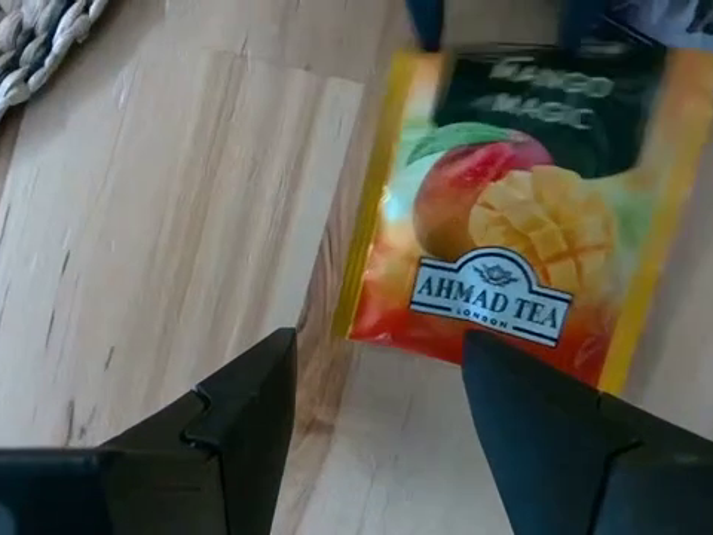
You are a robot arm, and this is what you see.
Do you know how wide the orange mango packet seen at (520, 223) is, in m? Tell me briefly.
Just about 0.061 meters.

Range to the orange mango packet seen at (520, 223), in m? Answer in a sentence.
I'd estimate 0.090 meters.

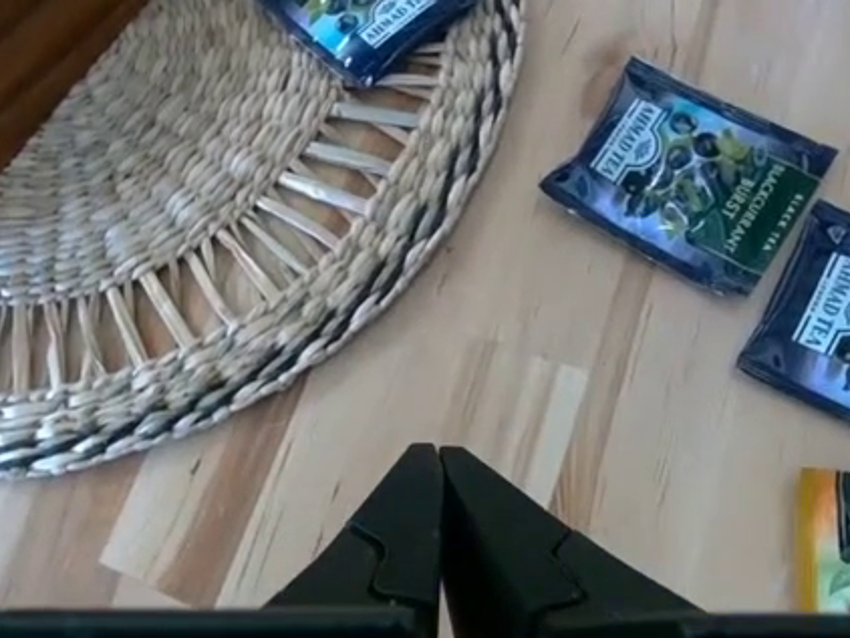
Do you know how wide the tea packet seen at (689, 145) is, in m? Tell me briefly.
Just about 0.070 meters.

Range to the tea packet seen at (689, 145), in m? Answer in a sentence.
I'd estimate 0.218 meters.

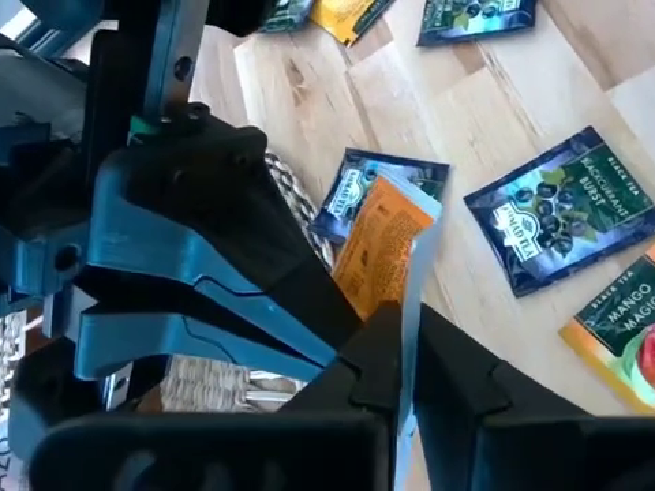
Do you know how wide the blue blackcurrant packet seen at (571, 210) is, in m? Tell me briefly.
Just about 0.074 meters.

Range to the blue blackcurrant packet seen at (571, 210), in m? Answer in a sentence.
I'd estimate 0.219 meters.

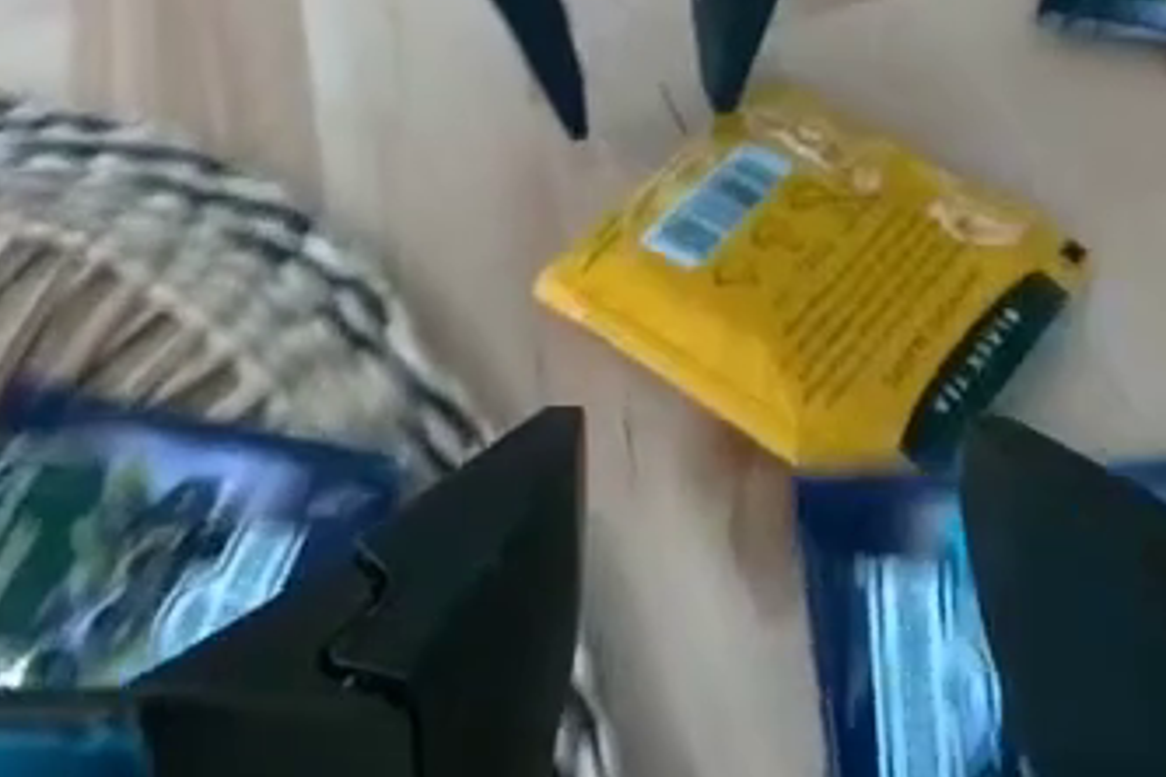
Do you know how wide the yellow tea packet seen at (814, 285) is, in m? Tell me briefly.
Just about 0.069 meters.

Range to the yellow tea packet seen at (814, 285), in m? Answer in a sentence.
I'd estimate 0.184 meters.

